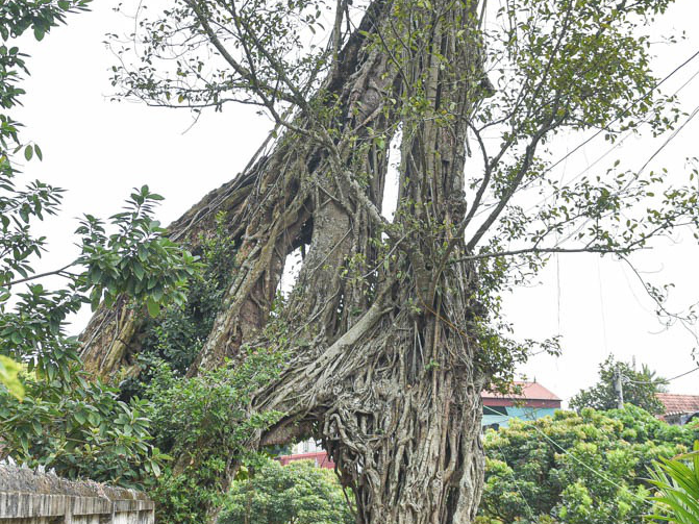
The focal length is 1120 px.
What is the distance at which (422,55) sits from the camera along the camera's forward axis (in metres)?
12.1

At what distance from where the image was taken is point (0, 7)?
6343mm

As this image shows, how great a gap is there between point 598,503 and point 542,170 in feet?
29.7

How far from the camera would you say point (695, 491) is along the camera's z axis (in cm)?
559

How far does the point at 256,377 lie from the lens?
39.9 ft

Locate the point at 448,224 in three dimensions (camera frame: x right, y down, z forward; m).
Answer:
(1.12, -0.44, 12.97)

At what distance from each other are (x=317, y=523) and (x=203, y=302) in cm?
951

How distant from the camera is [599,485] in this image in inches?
753

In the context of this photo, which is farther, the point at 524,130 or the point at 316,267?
the point at 316,267

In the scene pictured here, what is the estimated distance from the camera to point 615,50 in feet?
35.5

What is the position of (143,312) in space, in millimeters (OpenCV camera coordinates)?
(-2737, 660, 14625)

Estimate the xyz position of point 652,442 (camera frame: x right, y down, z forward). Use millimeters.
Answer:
(5310, 3166, 20503)

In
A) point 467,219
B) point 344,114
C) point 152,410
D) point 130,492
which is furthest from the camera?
point 344,114

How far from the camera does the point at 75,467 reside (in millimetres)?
7991

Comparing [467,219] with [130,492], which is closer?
[130,492]

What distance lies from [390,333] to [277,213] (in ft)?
10.5

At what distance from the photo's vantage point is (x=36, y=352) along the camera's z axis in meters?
6.16

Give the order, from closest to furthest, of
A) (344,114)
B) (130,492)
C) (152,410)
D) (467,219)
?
1. (130,492)
2. (152,410)
3. (467,219)
4. (344,114)

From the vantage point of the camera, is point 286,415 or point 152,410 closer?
point 152,410

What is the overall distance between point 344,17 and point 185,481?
226 inches

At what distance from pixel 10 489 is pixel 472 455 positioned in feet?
33.4

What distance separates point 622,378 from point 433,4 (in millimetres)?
19585

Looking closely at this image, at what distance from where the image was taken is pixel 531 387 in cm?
4753
